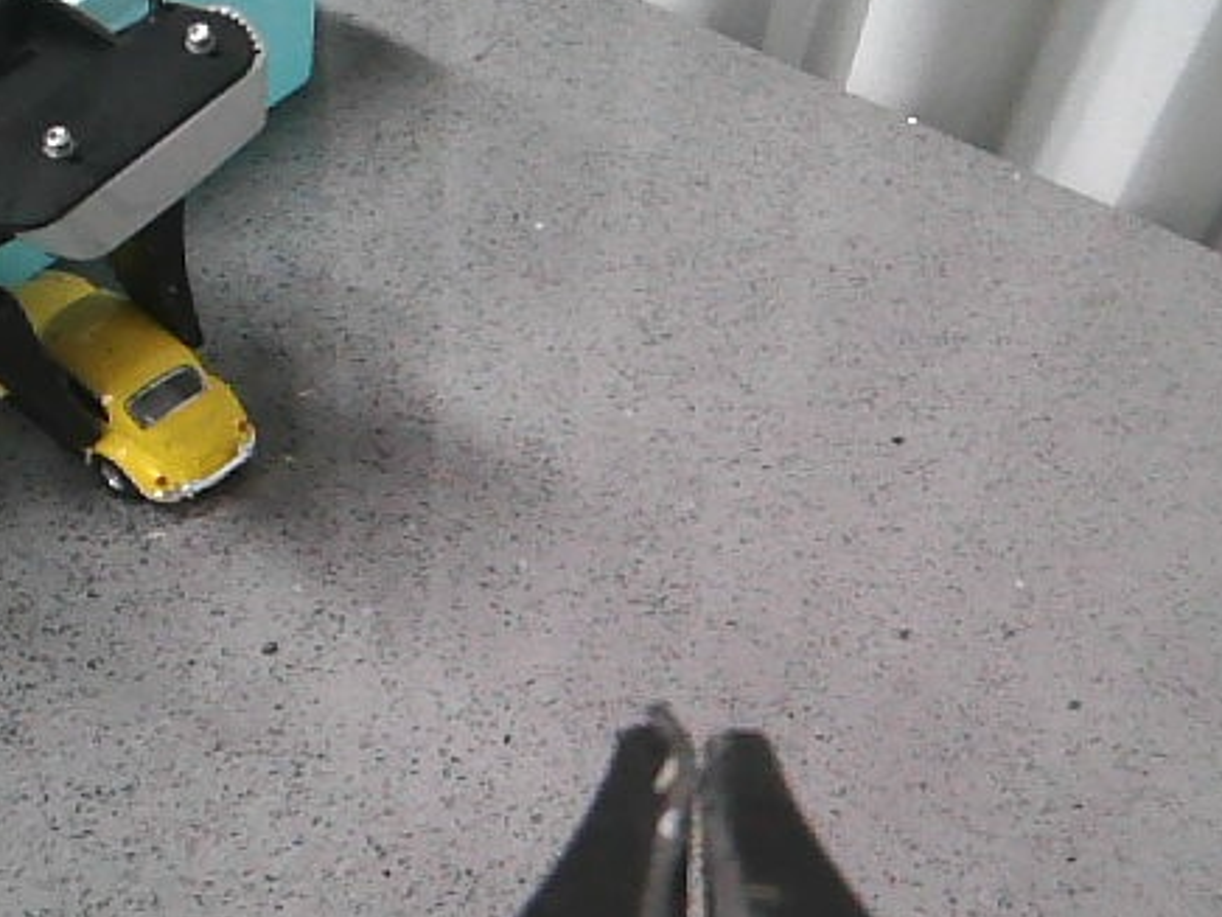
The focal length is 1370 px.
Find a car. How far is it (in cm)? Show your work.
Position in the image: (175, 438)
Endpoints: (88, 280), (195, 494)
Apparent span = √((195 - 88)² + (494 - 280)²) = 239 px
Real span ≈ 7.9 cm
Depth = focal length × real span / apparent span = 1370 × 7.9 / 239 = 45.3 cm
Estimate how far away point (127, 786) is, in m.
0.378
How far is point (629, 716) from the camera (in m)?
0.420
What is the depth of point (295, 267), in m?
0.530
